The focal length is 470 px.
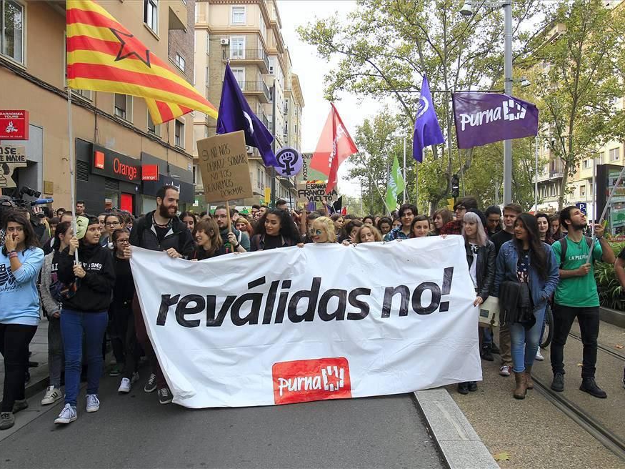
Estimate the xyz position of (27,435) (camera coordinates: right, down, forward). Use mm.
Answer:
(-2458, 1728, 4056)

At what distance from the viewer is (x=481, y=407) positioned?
4.41 meters

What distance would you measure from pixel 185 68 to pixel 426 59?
1306 cm

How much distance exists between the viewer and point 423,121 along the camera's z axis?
9.86 meters

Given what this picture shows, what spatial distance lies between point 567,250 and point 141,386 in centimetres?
486

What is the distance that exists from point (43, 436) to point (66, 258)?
155 cm

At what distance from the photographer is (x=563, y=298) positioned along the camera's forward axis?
488 centimetres

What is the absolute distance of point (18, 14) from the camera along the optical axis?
40.8 feet

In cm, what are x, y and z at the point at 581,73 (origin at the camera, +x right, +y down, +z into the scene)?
(1096, -655, 1908)

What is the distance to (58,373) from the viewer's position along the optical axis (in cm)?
498

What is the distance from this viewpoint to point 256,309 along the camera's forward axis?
4.75 meters

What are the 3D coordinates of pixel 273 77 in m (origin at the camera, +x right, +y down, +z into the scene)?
(-4.25, -17.26, 51.73)

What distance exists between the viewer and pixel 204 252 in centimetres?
534

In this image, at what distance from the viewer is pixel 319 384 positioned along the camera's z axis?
182 inches

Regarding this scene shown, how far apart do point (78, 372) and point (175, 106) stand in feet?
14.4

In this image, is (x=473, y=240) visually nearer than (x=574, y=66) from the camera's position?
Yes

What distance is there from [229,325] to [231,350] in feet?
0.80

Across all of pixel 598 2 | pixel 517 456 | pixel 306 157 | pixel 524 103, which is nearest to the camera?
pixel 517 456

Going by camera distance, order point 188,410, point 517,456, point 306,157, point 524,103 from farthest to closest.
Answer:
point 306,157
point 524,103
point 188,410
point 517,456

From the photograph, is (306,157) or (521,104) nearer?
(521,104)

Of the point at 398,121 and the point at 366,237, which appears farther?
the point at 398,121

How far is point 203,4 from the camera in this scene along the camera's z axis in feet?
149

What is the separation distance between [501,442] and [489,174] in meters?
43.6
